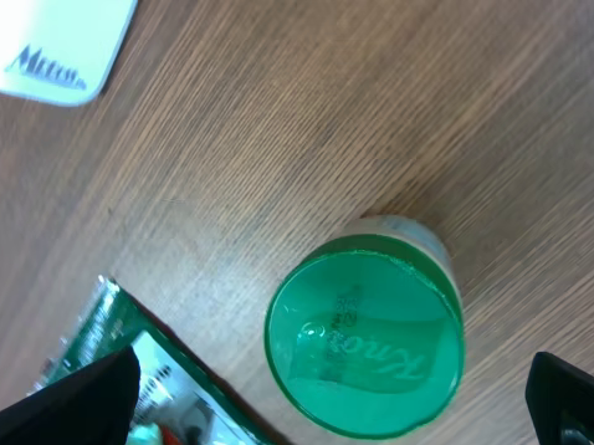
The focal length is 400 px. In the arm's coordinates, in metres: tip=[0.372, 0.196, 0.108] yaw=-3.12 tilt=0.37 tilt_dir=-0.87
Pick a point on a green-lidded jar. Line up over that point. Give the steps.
Green-lidded jar: pixel (365, 327)
Spot straight below the gripper: (356, 322)
Offset right in the image ≈ 0.003 m
Offset up in the image ≈ -0.001 m
Image right, in the arm's axes = (cos(yaw), sin(yaw)) = (cos(-3.12), sin(-3.12)) = (-1.000, -0.022)
Image up, in the arm's axes = (-sin(yaw), cos(yaw)) = (0.022, -1.000)
Move = offset right × image right + offset up × image up = 0.003 × (-1.000, -0.022) + (-0.001) × (0.022, -1.000) = (-0.003, 0.001) m
Target = tip + move = (0.372, 0.196) + (-0.003, 0.001) = (0.369, 0.197) m
Distance to move = √((-0.003)² + 0.001²) = 0.003 m
Lined up before the move (within 0.02 m)? 0.003 < 0.02, so yes
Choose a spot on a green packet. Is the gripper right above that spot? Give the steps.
Green packet: pixel (189, 402)
Spot straight below the gripper: (356, 322)
Offset right in the image ≈ -0.115 m
Offset up in the image ≈ -0.092 m
Image right, in the arm's axes = (cos(yaw), sin(yaw)) = (cos(-3.12), sin(-3.12)) = (-1.000, -0.022)
Image up, in the arm's axes = (-sin(yaw), cos(yaw)) = (0.022, -1.000)
Move = offset right × image right + offset up × image up = -0.115 × (-1.000, -0.022) + (-0.092) × (0.022, -1.000) = (0.113, 0.095) m
Target = tip + move = (0.372, 0.196) + (0.113, 0.095) = (0.485, 0.291) m
Distance to move = √(0.113² + 0.095²) = 0.148 m
Lined up (within 0.02 m)? 0.148 ≥ 0.02, so no
